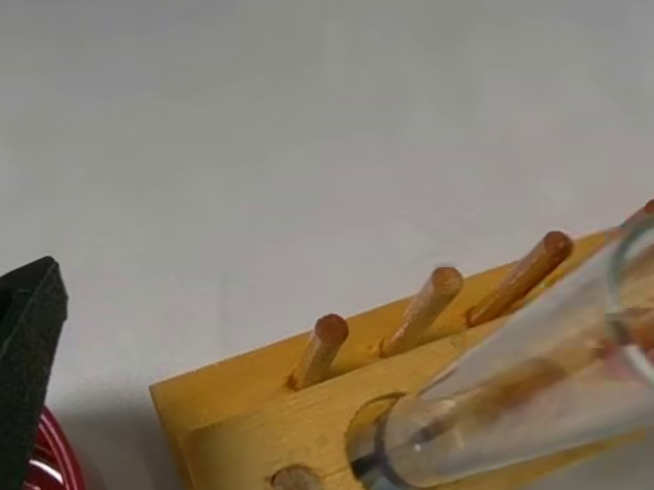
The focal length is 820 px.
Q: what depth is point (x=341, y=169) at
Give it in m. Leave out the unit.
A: 0.293
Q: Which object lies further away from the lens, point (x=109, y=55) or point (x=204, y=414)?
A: point (x=109, y=55)
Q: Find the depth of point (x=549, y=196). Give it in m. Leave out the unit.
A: 0.297
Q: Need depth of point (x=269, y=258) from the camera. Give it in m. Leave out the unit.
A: 0.276
